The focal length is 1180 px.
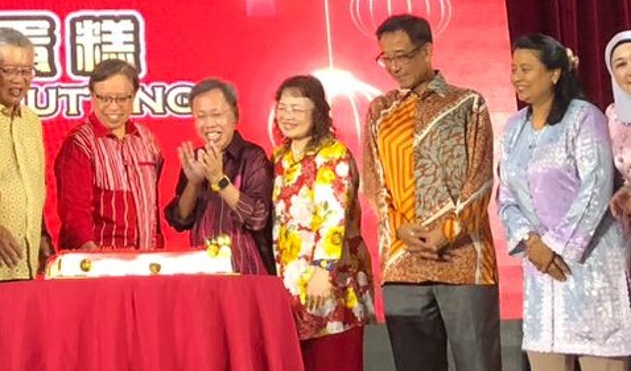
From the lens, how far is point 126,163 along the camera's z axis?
361cm

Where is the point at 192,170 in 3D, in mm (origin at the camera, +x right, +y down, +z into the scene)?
(-396, -46, 3751)

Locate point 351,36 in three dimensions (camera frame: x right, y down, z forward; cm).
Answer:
(17, -70, 556)

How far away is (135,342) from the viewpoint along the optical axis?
2.74m

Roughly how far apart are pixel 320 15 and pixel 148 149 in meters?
2.03

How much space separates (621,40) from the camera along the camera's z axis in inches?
134

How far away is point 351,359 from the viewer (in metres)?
3.57

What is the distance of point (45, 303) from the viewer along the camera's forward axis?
2741 mm

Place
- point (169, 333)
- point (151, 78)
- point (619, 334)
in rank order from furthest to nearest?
point (151, 78), point (619, 334), point (169, 333)

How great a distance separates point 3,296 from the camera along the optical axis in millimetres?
2818

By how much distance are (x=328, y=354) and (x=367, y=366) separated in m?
2.16

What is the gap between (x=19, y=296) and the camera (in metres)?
2.78

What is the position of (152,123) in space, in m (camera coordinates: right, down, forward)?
(-0.75, -0.29, 5.40)

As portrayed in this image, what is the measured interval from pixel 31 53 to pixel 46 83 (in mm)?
1767

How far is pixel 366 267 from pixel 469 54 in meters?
2.24

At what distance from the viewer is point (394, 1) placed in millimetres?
5587

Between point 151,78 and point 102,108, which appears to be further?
point 151,78

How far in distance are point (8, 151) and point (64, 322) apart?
1.01 m

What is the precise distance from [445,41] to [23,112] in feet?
8.32

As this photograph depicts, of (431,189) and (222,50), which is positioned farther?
(222,50)

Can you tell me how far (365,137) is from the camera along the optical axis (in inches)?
148

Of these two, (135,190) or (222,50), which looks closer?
(135,190)

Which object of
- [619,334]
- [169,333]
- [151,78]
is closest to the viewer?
[169,333]
